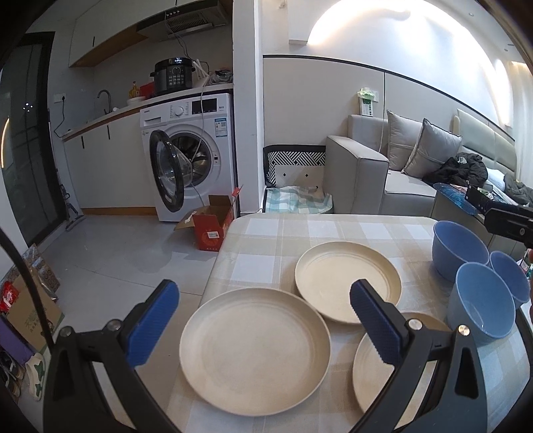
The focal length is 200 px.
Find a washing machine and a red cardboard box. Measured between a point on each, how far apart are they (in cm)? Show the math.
Washing machine: pixel (182, 124), depth ≈ 103.5 cm
Red cardboard box: pixel (212, 220), depth ≈ 102.1 cm
Offset in the image plane ≈ 60.5 cm
Depth offset = 103.5 − 102.1 = 1.4 cm
Total distance = √(offset in the image plane² + depth offset²) = √(60.5² + 1.4²) = 60.5 cm
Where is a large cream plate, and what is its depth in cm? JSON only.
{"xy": [372, 373], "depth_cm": 18.3}
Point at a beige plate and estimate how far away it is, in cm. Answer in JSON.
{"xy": [256, 349], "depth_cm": 24.1}
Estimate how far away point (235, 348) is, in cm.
24.1
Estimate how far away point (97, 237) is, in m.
1.247
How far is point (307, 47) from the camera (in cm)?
120.0
